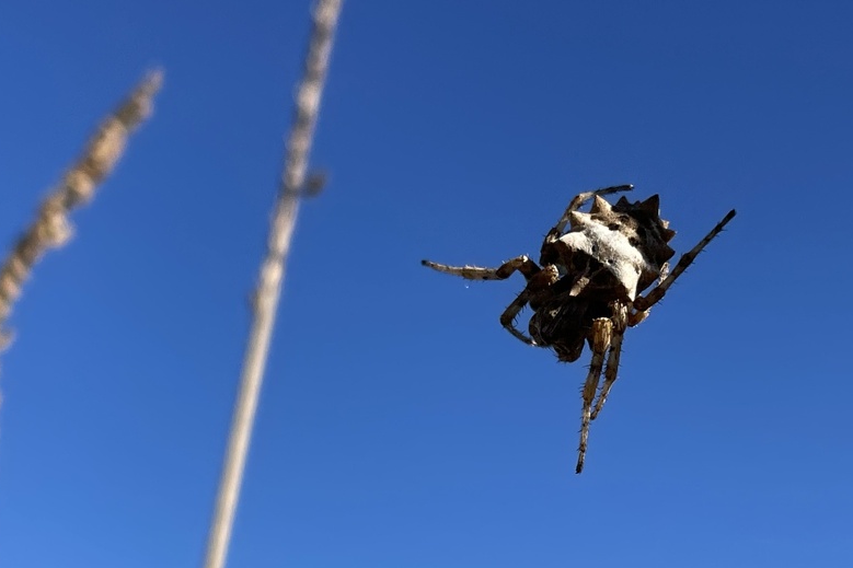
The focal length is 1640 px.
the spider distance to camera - 104 mm
